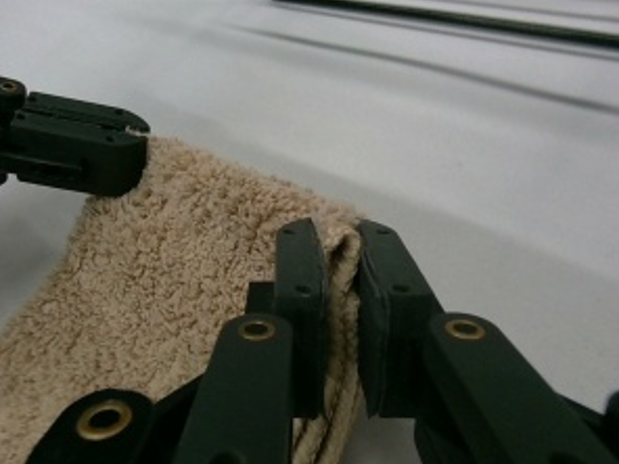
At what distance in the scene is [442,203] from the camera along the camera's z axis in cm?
15.0

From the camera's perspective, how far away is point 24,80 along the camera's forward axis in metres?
0.301

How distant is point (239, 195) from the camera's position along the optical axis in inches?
5.75

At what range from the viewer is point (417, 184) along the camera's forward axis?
156mm

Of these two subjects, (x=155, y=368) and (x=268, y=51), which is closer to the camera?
(x=155, y=368)

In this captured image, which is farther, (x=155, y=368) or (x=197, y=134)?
(x=197, y=134)

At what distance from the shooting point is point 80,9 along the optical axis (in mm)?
328

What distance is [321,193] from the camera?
16.8 cm

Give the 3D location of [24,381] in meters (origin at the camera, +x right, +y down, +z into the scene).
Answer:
(-0.098, 0.052, 0.152)

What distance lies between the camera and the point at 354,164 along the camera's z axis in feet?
0.557

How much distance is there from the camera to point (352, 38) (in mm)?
206

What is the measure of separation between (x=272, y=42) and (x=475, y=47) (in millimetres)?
97

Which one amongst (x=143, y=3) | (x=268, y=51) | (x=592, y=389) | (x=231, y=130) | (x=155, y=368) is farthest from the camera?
(x=143, y=3)

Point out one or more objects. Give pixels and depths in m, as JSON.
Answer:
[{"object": "rack", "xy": [500, 24], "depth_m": 0.179}]

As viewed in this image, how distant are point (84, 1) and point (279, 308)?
35.9 cm

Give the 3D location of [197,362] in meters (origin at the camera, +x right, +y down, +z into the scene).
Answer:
(-0.033, 0.038, 0.132)

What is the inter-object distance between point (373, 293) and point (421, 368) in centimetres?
1.5

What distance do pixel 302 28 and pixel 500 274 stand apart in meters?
0.156
